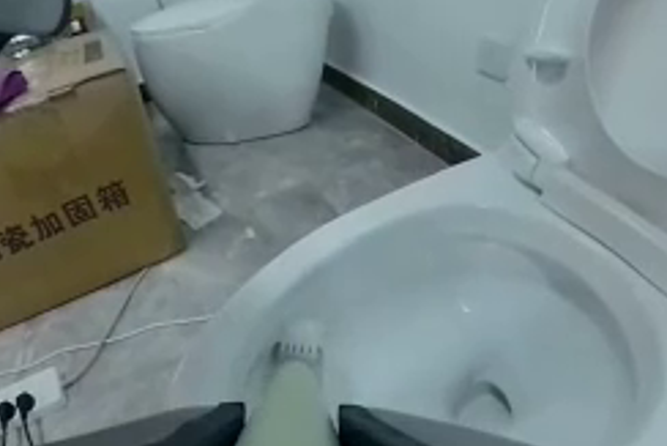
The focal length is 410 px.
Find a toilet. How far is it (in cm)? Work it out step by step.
Location: (230, 67)
Edge pixels: (162, 108), (330, 10)
Size in the image = √((330 − 162)² + (108 − 10)²) = 194 px
Actual size ≈ 63.1 cm
Distance = focal length × actual size / size in the image = 410 × 63.1 / 194 = 133.4 cm
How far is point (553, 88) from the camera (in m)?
0.394
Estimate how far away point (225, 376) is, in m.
0.291
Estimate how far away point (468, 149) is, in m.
1.084
